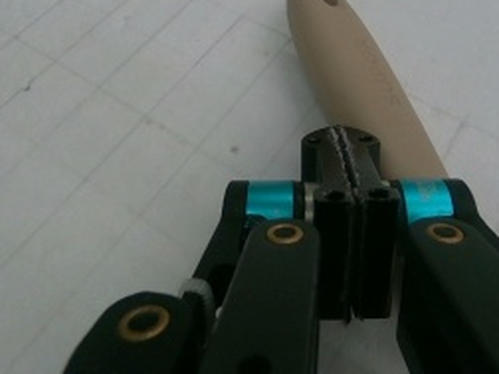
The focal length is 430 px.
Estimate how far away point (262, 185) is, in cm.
7.7
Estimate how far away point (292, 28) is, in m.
0.122
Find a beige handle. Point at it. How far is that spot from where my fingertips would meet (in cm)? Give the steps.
Where the fingertips would meet: pixel (327, 174), depth ≈ 11.2 cm
Beige handle: pixel (361, 95), depth ≈ 9.8 cm
Forward = object depth - fingertip depth = 9.8 - 11.2 = -1.4 cm
Right of the fingertips ≈ 0.7 cm
Down from the fingertips ≈ -1.9 cm
Distance = √(forward² + right² + down²) = √((-1.4)² + 0.7² + (-1.9)²) = 2.5 cm
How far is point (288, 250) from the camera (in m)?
0.063
